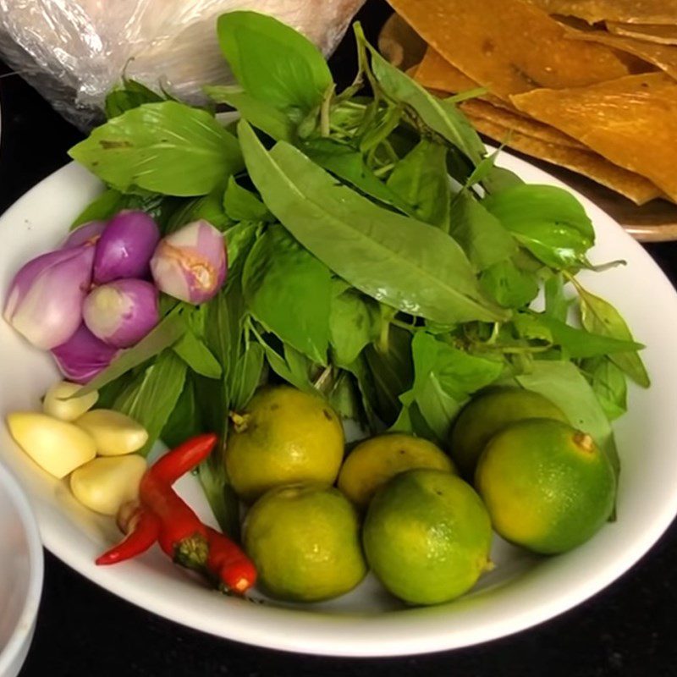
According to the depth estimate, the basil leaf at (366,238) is 53.4 cm from the camera.
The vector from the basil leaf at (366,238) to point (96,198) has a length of 12.4 cm.
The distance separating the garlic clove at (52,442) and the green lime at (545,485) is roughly 15.3 cm.
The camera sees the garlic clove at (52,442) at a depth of 52.9 cm.
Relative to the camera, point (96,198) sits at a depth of 61.0 cm.
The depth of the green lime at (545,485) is 51.7 cm.
